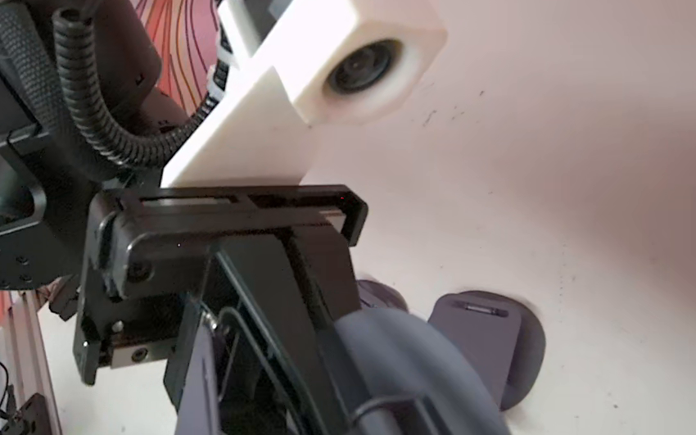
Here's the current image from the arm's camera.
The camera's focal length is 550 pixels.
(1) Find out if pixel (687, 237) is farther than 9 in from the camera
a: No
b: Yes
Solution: b: Yes
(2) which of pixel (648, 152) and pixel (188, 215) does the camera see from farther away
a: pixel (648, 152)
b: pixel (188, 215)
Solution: a: pixel (648, 152)
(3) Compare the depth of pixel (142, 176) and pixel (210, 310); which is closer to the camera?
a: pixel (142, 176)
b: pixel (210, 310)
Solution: b: pixel (210, 310)
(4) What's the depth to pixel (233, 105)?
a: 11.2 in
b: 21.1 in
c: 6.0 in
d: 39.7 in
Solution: c: 6.0 in
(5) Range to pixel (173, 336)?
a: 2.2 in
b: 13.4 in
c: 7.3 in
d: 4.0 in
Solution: c: 7.3 in
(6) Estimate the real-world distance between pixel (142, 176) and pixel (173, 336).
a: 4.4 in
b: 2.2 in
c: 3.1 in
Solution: b: 2.2 in
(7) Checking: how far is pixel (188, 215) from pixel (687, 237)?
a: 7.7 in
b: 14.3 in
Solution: b: 14.3 in
